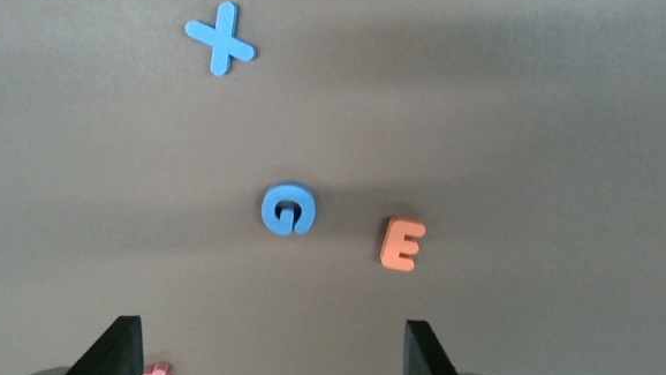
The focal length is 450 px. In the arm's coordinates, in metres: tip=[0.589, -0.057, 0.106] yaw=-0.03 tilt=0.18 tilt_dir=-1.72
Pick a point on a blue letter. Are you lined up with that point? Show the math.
Blue letter: at (289, 210)
Where the gripper would land: (288, 230)
Offset right in the image ≈ 0.002 m
Offset up in the image ≈ 0.012 m
Image right, in the arm's axes = (cos(yaw), sin(yaw)) = (cos(-0.03), sin(-0.03)) = (1.000, -0.030)
Image up, in the arm's axes = (-sin(yaw), cos(yaw)) = (0.030, 1.000)
Move = offset right × image right + offset up × image up = 0.002 × (1.000, -0.030) + 0.012 × (0.030, 1.000) = (0.002, 0.012) m
New position = tip + move = (0.589, -0.057) + (0.002, 0.012) = (0.591, -0.045) m
Distance to move = √(0.002² + 0.012²) = 0.012 m
Lined up (within 0.02 m)? 0.012 < 0.02, so yes
